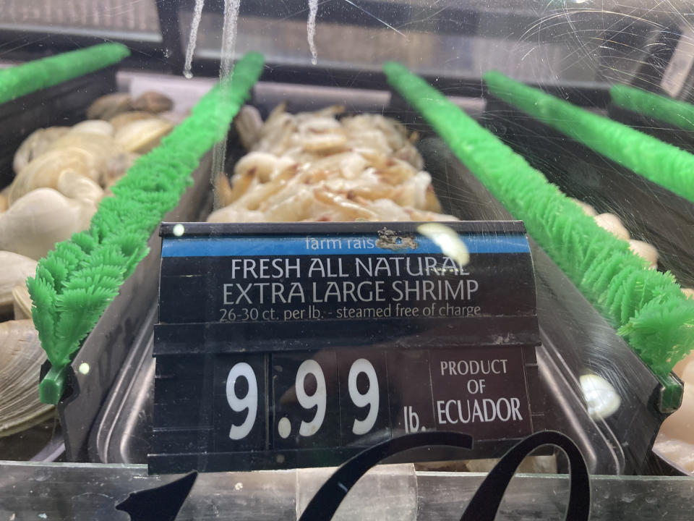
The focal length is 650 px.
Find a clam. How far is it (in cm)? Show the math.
Location: (58, 171)
Opposite edges: (11, 186), (103, 158)
Apparent size = √((103 − 11)² + (186 − 158)²) = 96 px
True size ≈ 7.0 cm
Depth = focal length × true size ÷ apparent size = 650 × 7.0 ÷ 96 = 47.4 cm
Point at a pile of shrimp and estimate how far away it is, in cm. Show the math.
Location: (327, 170)
Opposite edges: (218, 176), (429, 174)
Apparent size = √((429 − 218)² + (176 − 174)²) = 211 px
True size ≈ 13.1 cm
Depth = focal length × true size ÷ apparent size = 650 × 13.1 ÷ 211 = 40.4 cm
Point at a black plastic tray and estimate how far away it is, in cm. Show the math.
Location: (557, 336)
Opposite edges: (141, 331), (653, 375)
Apparent size = √((653 − 141)² + (375 − 331)²) = 514 px
True size ≈ 22.5 cm
Depth = focal length × true size ÷ apparent size = 650 × 22.5 ÷ 514 = 28.5 cm
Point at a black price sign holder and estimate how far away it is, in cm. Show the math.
Location: (339, 340)
Opposite edges: (157, 357), (536, 323)
Apparent size = √((536 − 157)² + (357 − 323)²) = 381 px
True size ≈ 15.5 cm
Depth = focal length × true size ÷ apparent size = 650 × 15.5 ÷ 381 = 26.4 cm
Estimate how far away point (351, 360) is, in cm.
26.3
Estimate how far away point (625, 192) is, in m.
0.308
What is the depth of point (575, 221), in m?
0.310
